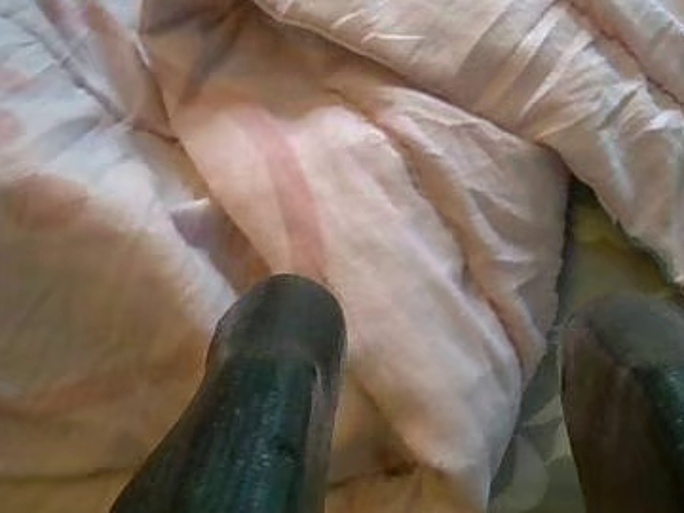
[request] Looking at this photo, what's the depth of the hanging blanket folds seen at (411, 76) in cm? Digits only.
[reply] 25.6
[request] Is it point (141, 230) or point (175, 168) that's closer to the camera?
[reply] point (141, 230)
[request] So how far away from us is point (320, 265) in this picture in cm? Digits only.
[reply] 23.1
[request] Can you tell me whether point (304, 388) or point (63, 481) is closer to the camera?
[reply] point (304, 388)
[request] Taking depth into account, what's the distance between the hanging blanket folds seen at (411, 76) and point (380, 114) in cm? Digits only.
[reply] 1.7
[request] What distance separates point (380, 114) from the camera in cm? Digits only.
[reply] 25.3
[request] What's the range from the camera to point (6, 166) in cm? Digits only.
[reply] 22.9
